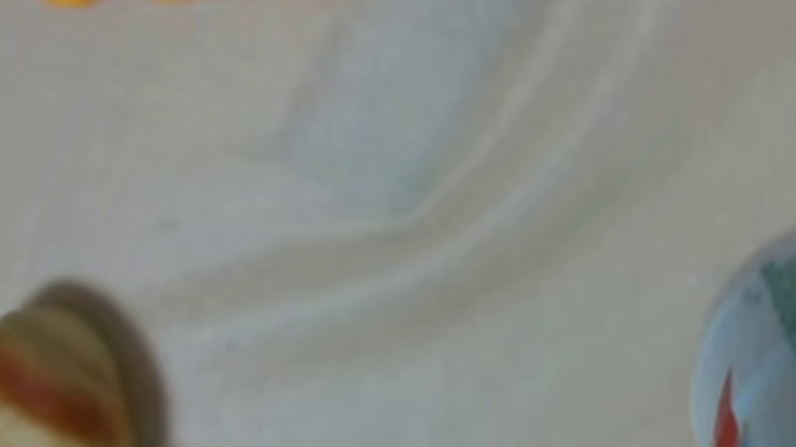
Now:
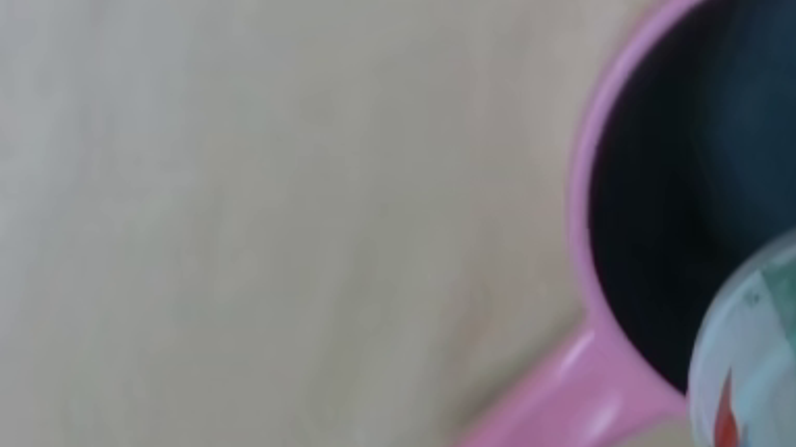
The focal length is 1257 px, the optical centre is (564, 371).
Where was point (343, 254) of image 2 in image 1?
out of view
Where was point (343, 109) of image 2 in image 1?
out of view
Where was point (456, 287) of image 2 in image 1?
out of view
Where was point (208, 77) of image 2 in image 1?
out of view
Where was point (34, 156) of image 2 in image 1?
out of view
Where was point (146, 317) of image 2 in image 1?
out of view
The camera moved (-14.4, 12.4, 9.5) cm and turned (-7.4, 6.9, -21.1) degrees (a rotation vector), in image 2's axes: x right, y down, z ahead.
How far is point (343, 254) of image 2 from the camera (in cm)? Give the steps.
Same point in image 1: out of view, so can't triangulate
Depth by eye ≈ 25.3 cm
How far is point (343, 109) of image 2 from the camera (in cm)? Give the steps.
Same point in image 1: out of view, so can't triangulate
Depth by eye ≈ 24.0 cm
